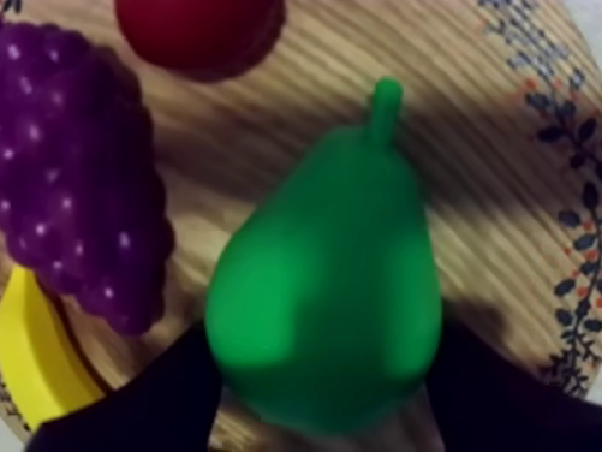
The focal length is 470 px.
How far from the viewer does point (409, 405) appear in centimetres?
16.7

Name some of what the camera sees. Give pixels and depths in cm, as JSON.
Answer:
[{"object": "small red fruit", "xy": [197, 29], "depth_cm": 11.7}, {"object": "green pear", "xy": [329, 301], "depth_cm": 10.4}, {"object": "round wooden board", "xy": [493, 180], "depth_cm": 14.2}]

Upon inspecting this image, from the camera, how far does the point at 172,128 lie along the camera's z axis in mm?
168

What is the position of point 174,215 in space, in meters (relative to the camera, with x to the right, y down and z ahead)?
(-0.049, -0.004, 0.175)

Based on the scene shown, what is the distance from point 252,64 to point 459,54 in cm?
7.0

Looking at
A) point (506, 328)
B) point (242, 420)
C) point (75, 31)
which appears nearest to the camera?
point (75, 31)

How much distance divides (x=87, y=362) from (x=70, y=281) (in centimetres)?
7.2

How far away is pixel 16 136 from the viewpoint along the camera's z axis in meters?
0.124

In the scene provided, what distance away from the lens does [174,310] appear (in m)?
0.183

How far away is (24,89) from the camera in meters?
0.121

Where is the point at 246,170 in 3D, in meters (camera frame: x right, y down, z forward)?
(-0.019, -0.020, 0.165)

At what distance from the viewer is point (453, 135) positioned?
143 mm

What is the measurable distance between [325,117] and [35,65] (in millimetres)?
97

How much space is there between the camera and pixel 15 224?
135mm

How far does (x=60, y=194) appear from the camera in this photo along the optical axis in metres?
0.129

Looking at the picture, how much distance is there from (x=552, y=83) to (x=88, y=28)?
0.560 feet

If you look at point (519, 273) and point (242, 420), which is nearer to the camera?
point (519, 273)

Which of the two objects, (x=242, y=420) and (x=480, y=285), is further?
(x=242, y=420)
